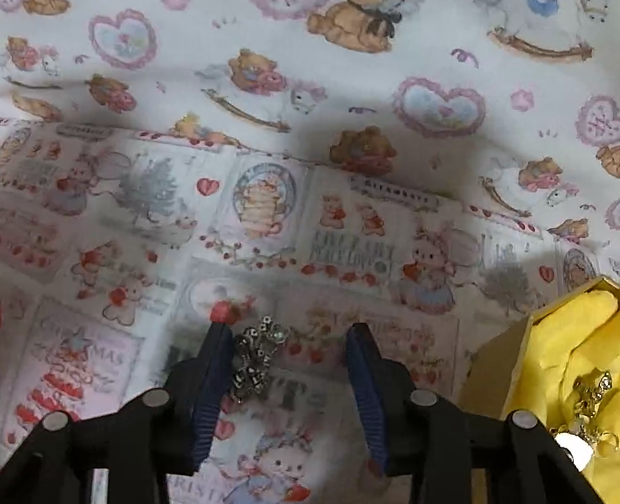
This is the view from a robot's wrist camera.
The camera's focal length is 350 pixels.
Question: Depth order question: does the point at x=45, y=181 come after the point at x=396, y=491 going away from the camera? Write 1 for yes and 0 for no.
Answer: 1

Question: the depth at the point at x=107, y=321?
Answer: 0.121 metres

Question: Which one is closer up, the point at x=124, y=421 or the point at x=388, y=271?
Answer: The point at x=124, y=421

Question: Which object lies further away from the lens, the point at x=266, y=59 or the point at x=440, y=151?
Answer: The point at x=440, y=151

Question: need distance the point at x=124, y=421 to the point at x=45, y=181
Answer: 0.146 metres

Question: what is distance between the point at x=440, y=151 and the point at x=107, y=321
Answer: 0.156 metres

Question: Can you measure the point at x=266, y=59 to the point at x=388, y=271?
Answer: 0.097 metres

